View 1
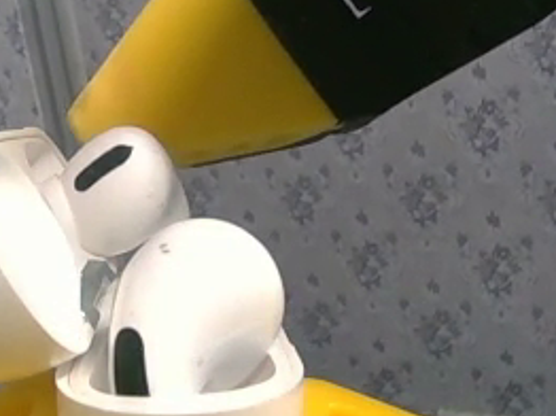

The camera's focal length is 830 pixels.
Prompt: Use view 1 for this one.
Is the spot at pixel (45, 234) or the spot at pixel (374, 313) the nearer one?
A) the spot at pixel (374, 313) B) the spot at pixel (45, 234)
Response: B) the spot at pixel (45, 234)

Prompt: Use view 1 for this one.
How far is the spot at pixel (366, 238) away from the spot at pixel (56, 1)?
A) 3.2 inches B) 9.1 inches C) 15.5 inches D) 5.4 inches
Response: C) 15.5 inches

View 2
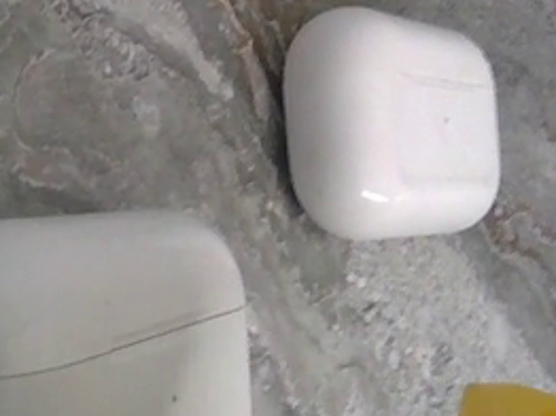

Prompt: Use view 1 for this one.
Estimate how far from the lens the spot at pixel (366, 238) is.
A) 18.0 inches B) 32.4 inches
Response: B) 32.4 inches

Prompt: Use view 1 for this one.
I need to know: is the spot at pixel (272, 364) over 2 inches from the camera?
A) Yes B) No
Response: A) Yes

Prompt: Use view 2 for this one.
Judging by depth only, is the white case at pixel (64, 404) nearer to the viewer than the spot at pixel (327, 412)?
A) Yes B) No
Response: A) Yes

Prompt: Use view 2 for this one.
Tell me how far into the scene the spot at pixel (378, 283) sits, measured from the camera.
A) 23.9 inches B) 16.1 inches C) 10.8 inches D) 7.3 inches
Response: D) 7.3 inches

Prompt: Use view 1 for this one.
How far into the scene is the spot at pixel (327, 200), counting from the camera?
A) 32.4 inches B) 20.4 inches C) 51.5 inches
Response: A) 32.4 inches

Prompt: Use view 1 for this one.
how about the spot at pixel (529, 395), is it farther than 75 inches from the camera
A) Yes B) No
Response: B) No

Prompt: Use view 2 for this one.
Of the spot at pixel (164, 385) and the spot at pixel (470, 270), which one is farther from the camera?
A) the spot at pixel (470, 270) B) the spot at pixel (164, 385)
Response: A) the spot at pixel (470, 270)

